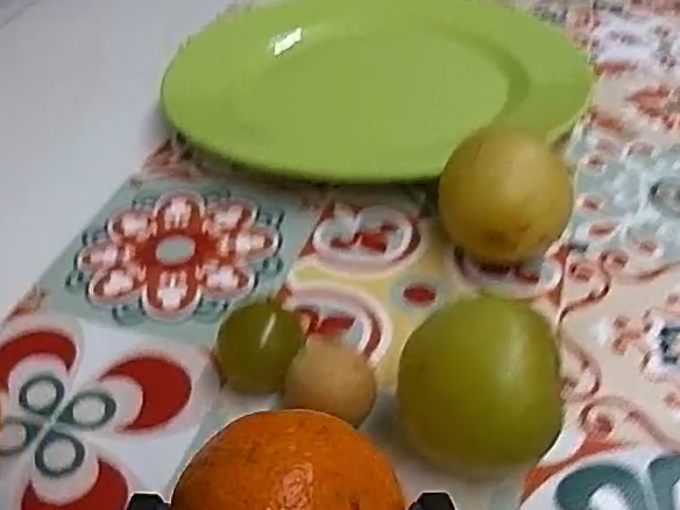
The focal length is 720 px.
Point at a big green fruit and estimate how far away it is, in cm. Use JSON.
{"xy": [482, 372], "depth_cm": 17.3}
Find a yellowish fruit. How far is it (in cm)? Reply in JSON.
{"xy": [508, 193], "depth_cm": 23.2}
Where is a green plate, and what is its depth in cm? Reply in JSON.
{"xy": [352, 83], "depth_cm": 36.5}
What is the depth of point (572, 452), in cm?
20.0
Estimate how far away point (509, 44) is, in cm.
36.8
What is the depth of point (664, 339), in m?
0.226
